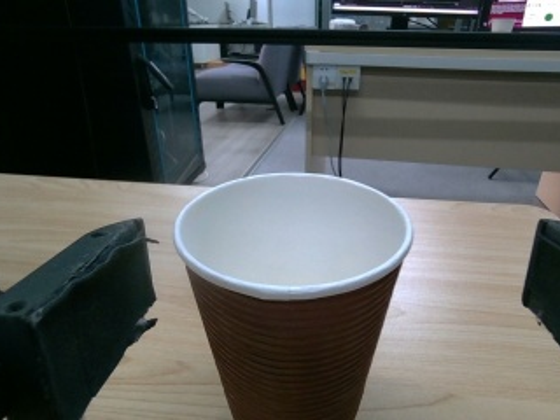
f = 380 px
Q: The point at (322, 83) to the point at (424, 315), how far?
1) 82 inches
2) 49 inches
A: 2
Q: Need the camera-distance difference: the point at (422, 25) minus the cup at (293, 289).
1) 116 inches
2) 15 inches
3) 58 inches
4) 29 inches
A: 3
Q: Distance of the point at (322, 83) from the lens?
1) 54 inches
2) 31 inches
A: 1
Q: camera to the point at (49, 217) longer than camera to the point at (424, 315)?
1) Yes
2) No
A: 1
